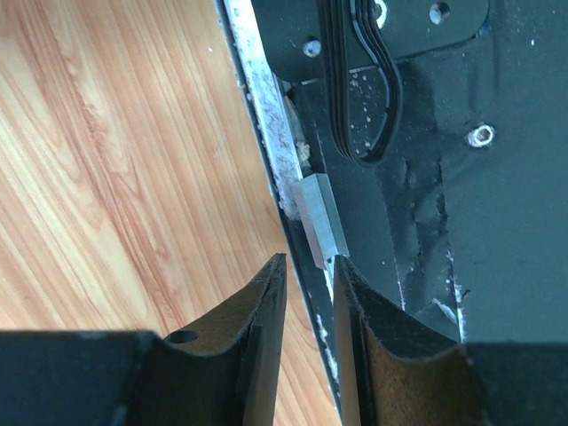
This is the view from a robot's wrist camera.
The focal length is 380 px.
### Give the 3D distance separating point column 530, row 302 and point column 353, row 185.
Approximately 0.09 meters.

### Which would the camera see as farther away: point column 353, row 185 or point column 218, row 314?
Point column 353, row 185 is farther.

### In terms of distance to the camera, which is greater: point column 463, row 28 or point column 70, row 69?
Point column 70, row 69 is more distant.

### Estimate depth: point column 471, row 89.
Around 0.12 meters.

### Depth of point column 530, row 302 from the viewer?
That's 0.15 meters.

